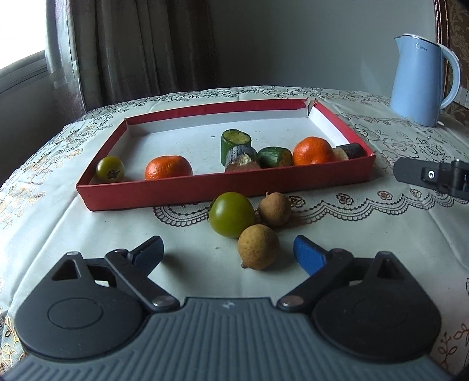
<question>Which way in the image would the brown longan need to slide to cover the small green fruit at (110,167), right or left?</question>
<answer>left</answer>
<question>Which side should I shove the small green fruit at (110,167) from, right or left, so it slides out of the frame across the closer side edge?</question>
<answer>right</answer>
